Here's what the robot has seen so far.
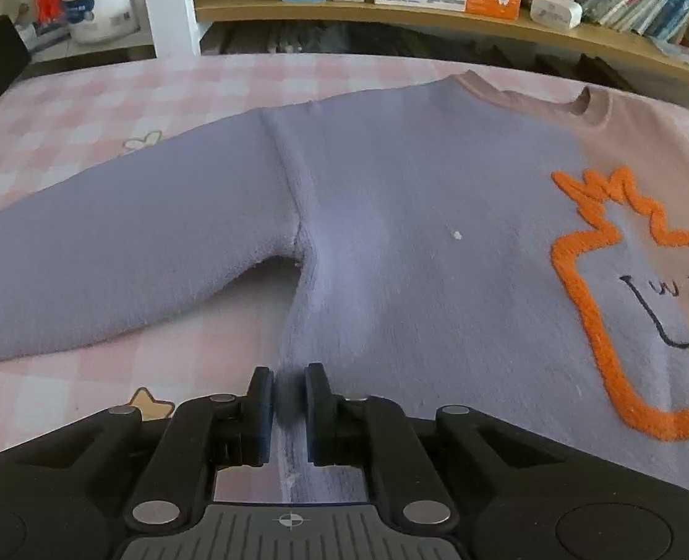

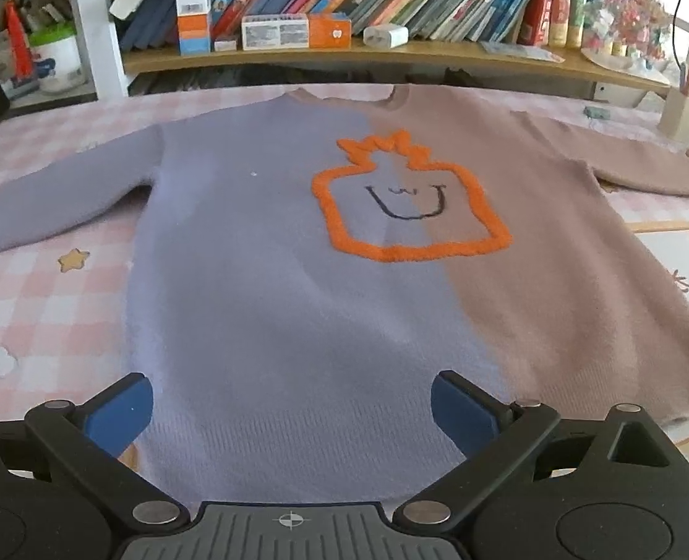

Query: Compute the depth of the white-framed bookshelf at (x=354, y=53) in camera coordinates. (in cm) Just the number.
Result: 56.5
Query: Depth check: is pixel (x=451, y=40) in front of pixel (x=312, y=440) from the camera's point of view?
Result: No
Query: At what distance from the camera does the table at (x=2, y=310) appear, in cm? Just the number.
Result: 25.8
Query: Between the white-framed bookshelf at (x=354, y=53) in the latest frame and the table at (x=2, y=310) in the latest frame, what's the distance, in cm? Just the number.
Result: 51.5
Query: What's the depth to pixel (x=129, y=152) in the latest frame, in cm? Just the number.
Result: 41.1
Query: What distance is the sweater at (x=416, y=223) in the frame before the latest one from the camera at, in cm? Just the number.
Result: 22.7
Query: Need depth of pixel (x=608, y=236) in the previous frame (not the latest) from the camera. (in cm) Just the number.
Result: 23.2
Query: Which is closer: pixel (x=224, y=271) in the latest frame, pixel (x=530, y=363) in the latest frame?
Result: pixel (x=530, y=363) in the latest frame
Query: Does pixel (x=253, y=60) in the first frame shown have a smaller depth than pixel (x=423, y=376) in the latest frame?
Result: No
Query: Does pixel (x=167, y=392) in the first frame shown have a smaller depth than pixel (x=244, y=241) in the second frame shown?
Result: Yes
